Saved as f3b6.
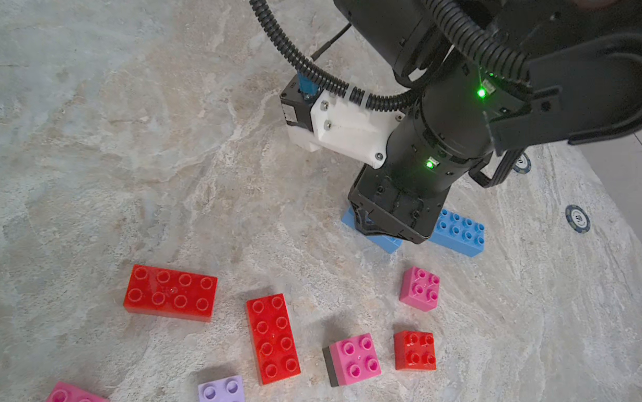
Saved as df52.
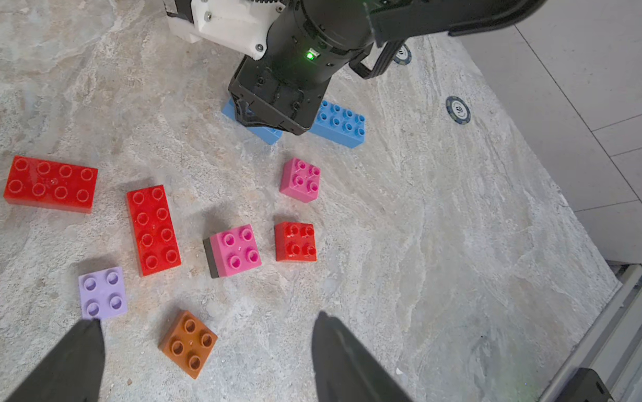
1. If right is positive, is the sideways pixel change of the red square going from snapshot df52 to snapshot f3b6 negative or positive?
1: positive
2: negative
1
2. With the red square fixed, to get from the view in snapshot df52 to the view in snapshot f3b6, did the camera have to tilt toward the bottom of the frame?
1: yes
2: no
2
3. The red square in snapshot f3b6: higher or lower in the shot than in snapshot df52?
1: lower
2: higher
1
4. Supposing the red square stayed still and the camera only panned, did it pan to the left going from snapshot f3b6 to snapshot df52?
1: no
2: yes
1
